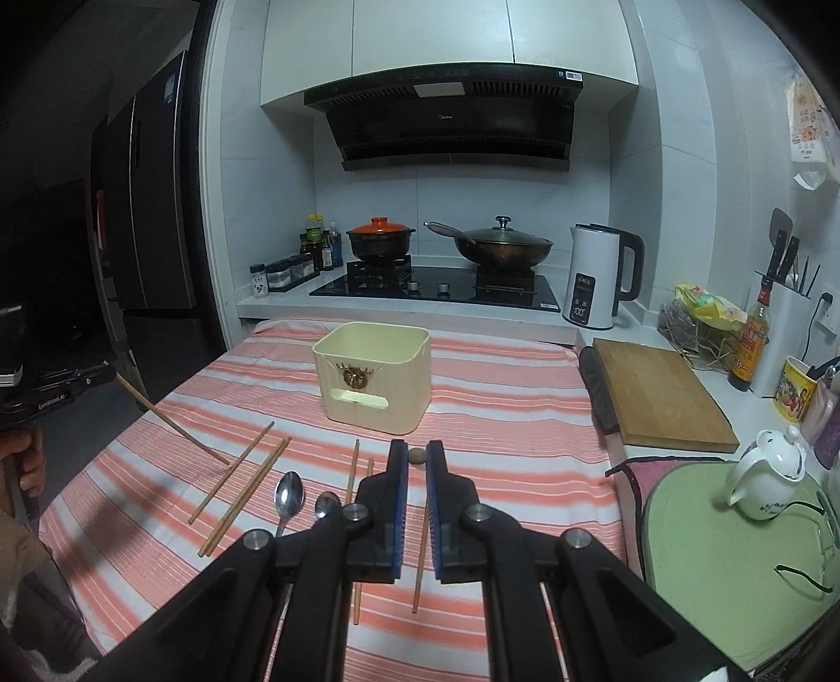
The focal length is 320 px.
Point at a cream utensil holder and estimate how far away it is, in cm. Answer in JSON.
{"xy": [373, 378], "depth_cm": 43.9}
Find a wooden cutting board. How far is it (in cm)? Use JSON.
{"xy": [661, 393], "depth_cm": 40.0}
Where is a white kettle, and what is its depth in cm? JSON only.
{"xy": [596, 283], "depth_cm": 63.3}
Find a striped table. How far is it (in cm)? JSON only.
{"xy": [499, 398], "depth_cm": 54.8}
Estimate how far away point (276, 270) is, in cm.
100.4
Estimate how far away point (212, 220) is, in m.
0.771
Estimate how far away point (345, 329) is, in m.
0.546
